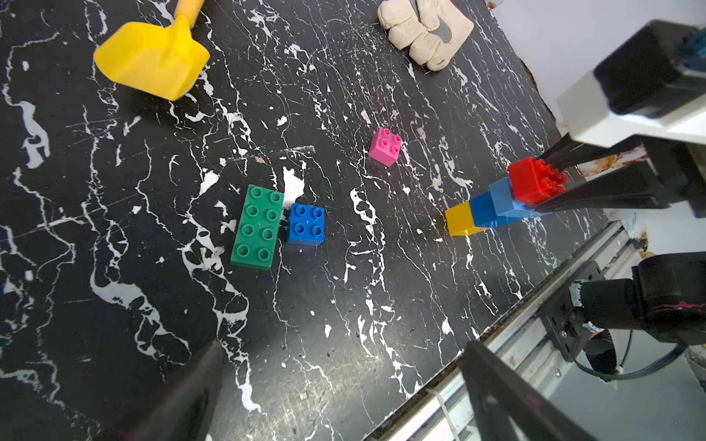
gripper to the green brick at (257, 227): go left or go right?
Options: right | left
left
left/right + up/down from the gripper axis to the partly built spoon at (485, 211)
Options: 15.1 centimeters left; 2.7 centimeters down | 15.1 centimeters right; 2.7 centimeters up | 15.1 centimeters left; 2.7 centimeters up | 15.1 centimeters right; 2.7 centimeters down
15.1 centimeters right; 2.7 centimeters down
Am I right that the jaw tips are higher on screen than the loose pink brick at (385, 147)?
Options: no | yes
no
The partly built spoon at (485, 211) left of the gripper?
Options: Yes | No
No
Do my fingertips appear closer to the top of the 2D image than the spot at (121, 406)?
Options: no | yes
yes
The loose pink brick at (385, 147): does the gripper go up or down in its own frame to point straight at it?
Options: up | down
up
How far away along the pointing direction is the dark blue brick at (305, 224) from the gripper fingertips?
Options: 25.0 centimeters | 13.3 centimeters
13.3 centimeters
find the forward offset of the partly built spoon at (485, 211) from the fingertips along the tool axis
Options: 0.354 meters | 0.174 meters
0.174 meters
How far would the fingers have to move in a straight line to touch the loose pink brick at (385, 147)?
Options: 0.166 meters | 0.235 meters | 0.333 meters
0.235 meters
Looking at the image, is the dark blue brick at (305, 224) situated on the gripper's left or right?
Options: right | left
left
